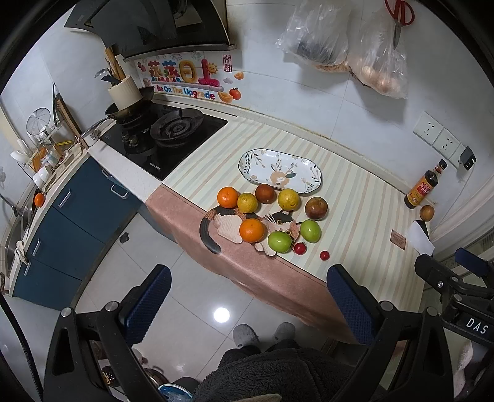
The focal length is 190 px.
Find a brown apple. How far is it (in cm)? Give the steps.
Pixel: (316, 208)
Endpoints: (304, 208), (328, 208)
Size in the image = 328 - 304 = 24 px
Real size: about 6.7 cm
Distance from the camera = focal length * real size / size in the image = 190 * 6.7 / 24 = 53.0 cm
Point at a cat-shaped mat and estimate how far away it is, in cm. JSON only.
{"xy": [225, 221], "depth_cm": 53.8}
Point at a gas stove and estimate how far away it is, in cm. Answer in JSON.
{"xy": [166, 136], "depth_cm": 71.7}
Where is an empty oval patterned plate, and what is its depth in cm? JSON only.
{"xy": [279, 170], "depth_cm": 62.2}
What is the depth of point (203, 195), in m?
0.59
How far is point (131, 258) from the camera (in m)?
1.26
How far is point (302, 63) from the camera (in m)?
0.47
